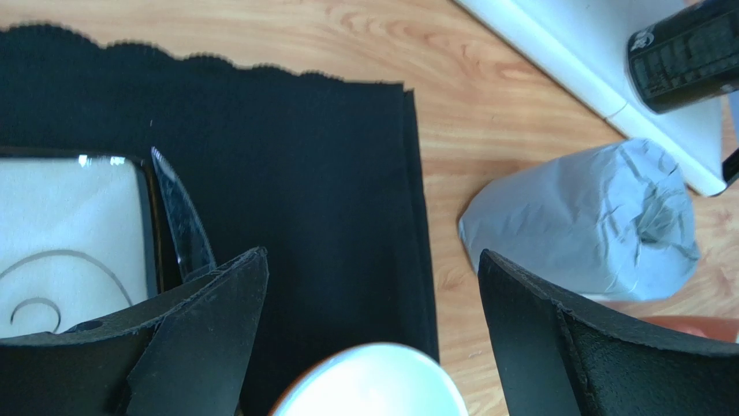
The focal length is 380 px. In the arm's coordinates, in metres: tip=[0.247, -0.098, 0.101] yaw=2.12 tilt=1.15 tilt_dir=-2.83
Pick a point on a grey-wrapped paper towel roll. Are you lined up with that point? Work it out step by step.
Grey-wrapped paper towel roll: pixel (586, 217)
Where the gripper would land if lowered straight down: (305, 270)
Offset right in the picture: about 0.133 m
Offset up in the picture: about 0.030 m
Picture right, in the arm's axes = (cos(yaw), sin(yaw)) = (cos(2.12), sin(2.12)) = (-0.522, 0.853)
Picture up, in the arm's axes = (-sin(yaw), cos(yaw)) = (-0.853, -0.522)
Move = offset right * picture right + offset up * picture up = 0.133 * (-0.522, 0.853) + 0.030 * (-0.853, -0.522) = (-0.095, 0.098) m
New position = tip + move = (0.247, -0.098) + (-0.095, 0.098) = (0.152, 0.000) m
Distance to move = sqrt((-0.095)^2 + 0.098^2) = 0.136 m
Lined up (within 0.02 m)? 0.136 >= 0.02, so no
